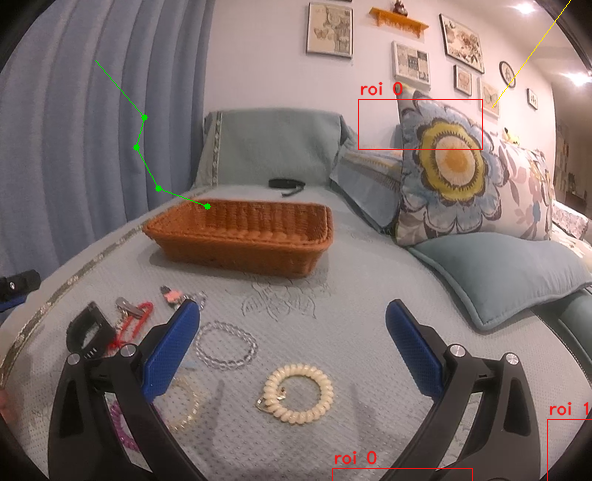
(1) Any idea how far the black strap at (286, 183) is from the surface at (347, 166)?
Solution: 0.308 m.
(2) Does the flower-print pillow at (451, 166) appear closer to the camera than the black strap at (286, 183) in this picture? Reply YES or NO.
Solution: YES.
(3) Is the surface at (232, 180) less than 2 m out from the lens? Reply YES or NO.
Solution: YES.
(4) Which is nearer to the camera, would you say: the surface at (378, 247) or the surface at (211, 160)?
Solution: The surface at (378, 247).
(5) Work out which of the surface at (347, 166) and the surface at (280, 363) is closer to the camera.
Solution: The surface at (280, 363).
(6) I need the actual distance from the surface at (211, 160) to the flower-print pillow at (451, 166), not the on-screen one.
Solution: 1.144 m.
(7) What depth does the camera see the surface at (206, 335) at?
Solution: 0.204 m.
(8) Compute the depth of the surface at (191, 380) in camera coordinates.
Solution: 0.153 m.
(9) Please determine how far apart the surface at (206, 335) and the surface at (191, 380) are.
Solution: 0.056 m.
